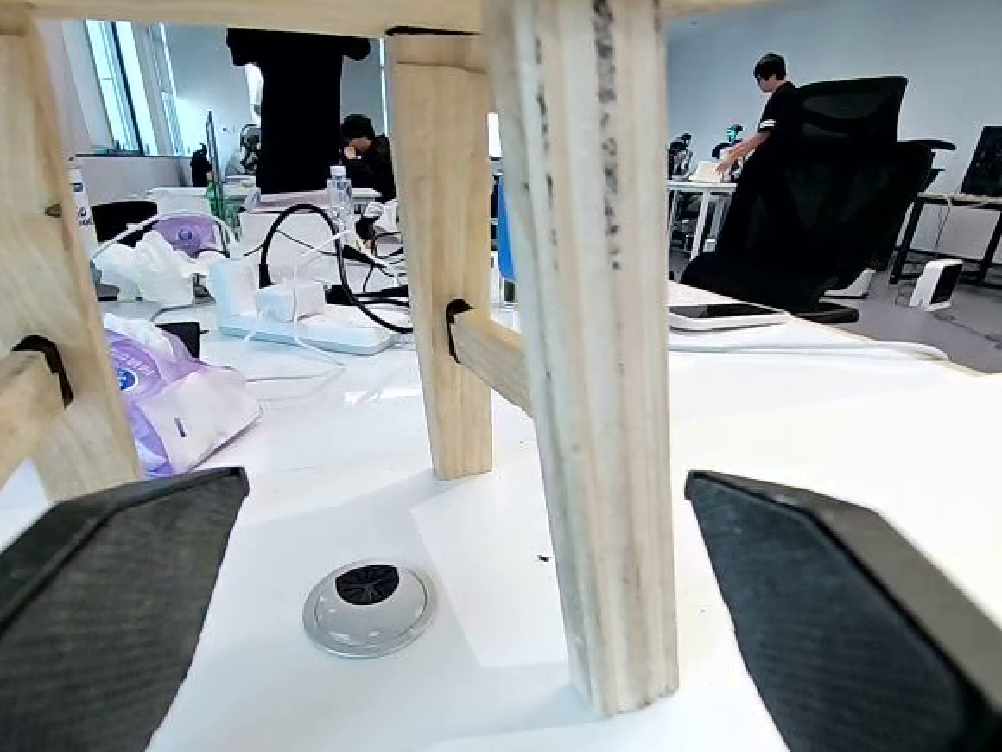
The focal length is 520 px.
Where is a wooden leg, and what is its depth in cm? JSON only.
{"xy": [439, 80], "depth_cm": 21.1}
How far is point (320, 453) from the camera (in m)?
0.359
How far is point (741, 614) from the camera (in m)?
0.081
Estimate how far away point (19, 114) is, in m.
0.157
